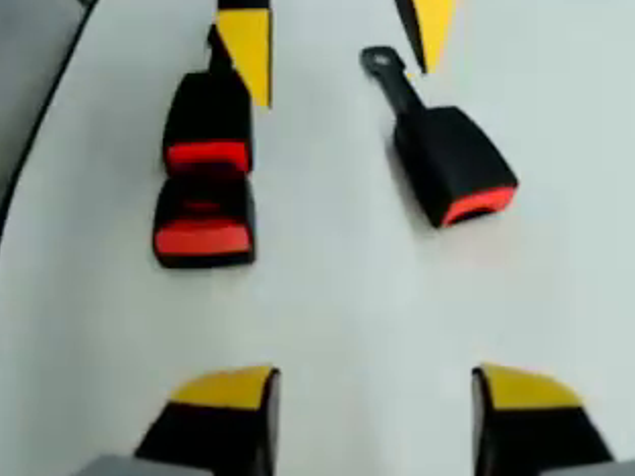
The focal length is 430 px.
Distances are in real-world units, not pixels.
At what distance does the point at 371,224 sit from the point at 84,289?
6.25 inches

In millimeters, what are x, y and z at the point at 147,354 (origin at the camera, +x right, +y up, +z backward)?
(-82, -58, -191)

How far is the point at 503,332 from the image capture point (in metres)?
0.205

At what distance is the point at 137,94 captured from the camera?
10.54 inches

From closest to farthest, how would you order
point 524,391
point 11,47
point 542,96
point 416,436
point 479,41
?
point 524,391, point 416,436, point 11,47, point 542,96, point 479,41

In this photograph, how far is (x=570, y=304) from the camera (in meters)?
0.212

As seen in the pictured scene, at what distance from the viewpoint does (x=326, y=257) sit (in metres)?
0.221

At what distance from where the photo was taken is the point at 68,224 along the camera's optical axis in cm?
21.9

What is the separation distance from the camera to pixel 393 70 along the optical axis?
283 millimetres

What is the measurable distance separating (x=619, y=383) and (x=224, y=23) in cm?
26.9

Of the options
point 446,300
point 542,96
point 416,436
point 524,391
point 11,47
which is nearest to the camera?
point 524,391

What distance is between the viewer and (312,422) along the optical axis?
0.182 meters

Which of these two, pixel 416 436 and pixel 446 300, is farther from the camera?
pixel 446 300

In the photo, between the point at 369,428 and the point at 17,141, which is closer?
the point at 369,428

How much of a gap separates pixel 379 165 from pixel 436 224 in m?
0.053

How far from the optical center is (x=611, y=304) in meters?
0.212

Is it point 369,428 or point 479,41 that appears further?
point 479,41

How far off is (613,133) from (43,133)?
0.430 m

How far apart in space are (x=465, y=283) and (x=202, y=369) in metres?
0.139

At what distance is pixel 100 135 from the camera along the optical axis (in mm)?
250

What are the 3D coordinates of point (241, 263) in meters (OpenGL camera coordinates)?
(-0.037, -0.013, -0.207)

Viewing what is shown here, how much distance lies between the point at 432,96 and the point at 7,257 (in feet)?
0.975

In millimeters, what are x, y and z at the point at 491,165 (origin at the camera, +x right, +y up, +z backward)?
(94, 38, -216)
